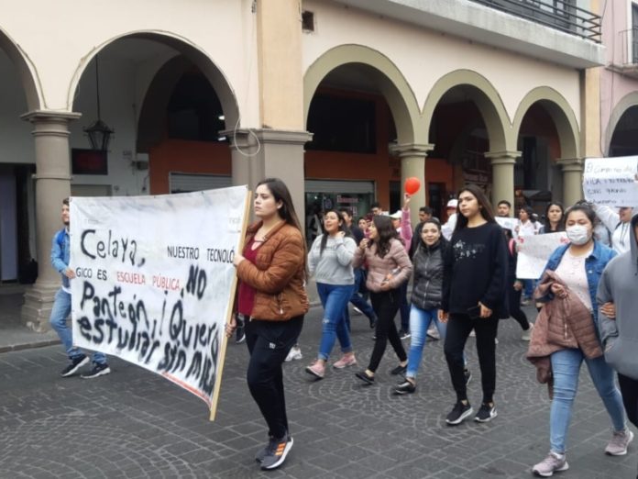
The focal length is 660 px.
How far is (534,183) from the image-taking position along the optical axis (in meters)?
23.7

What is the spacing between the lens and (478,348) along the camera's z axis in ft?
17.2

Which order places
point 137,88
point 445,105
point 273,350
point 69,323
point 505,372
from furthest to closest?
1. point 445,105
2. point 137,88
3. point 69,323
4. point 505,372
5. point 273,350

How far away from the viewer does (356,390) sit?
6293 millimetres

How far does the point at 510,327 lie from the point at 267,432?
222 inches

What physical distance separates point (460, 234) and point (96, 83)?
11.0 metres

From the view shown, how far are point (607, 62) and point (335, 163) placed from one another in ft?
28.5

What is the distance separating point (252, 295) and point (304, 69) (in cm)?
832

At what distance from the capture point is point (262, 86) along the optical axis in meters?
11.3

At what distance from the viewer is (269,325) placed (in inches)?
169

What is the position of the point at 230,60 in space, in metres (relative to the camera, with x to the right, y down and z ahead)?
(-1.47, -2.99, 11.06)

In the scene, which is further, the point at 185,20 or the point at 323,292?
the point at 185,20

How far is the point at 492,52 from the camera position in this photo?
15.9m

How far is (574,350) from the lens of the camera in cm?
432

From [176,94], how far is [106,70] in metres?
1.74

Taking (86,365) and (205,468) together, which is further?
(86,365)

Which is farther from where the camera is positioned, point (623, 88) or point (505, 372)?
point (623, 88)

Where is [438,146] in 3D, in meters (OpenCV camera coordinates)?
(3.93, -3.05, 21.79)

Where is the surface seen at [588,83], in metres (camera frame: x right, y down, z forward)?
(7.70, -4.43, 18.93)

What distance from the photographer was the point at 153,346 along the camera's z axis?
17.4 ft

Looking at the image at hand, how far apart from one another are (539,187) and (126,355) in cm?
2065

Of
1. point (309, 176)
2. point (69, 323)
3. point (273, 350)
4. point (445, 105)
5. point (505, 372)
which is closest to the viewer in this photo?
point (273, 350)

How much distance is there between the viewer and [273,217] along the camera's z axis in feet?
14.4
